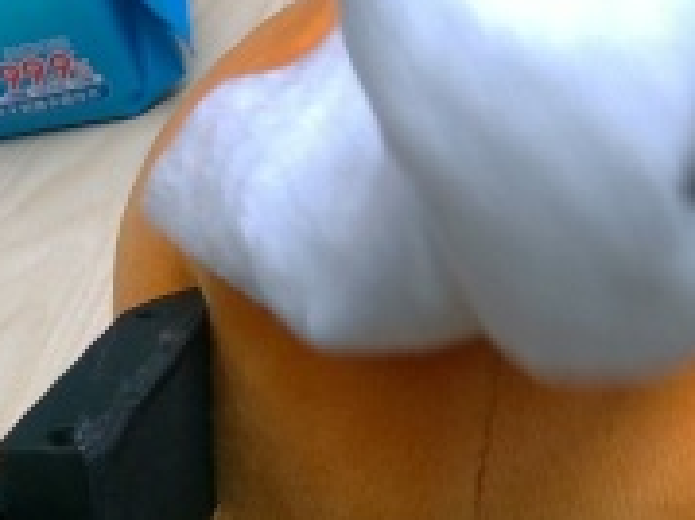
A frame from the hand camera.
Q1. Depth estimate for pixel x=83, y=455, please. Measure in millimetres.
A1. About 65mm.

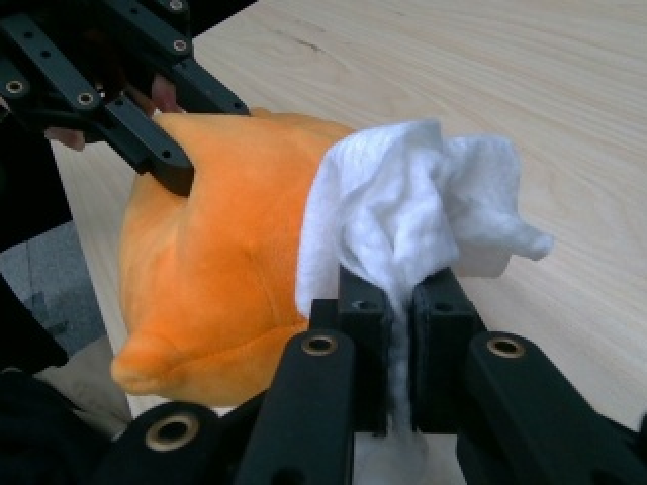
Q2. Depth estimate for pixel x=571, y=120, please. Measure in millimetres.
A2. About 255mm.

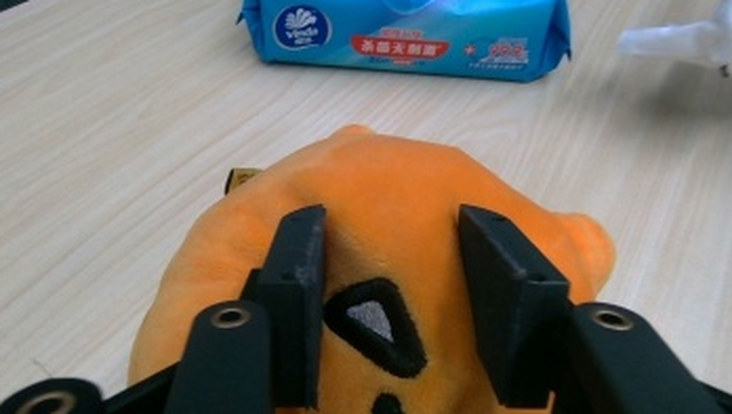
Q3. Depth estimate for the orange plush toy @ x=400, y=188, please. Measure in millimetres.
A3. About 108mm.

